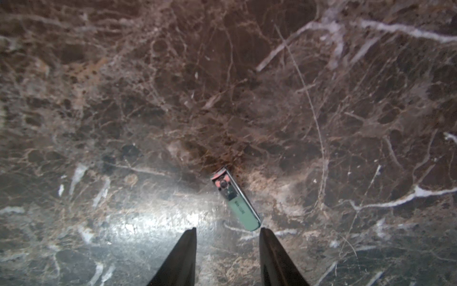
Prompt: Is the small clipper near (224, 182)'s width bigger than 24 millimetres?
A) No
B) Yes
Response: A

